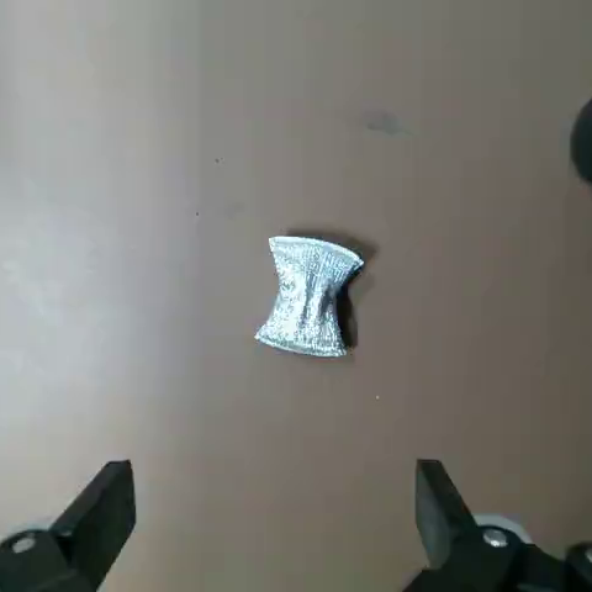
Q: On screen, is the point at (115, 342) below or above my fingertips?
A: above
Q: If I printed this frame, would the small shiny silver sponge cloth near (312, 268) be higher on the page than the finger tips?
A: yes
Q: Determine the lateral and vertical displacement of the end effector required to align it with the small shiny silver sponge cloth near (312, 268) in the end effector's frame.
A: 15 millimetres right and 47 millimetres up
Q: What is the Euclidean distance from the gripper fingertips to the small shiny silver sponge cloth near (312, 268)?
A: ~323 millimetres
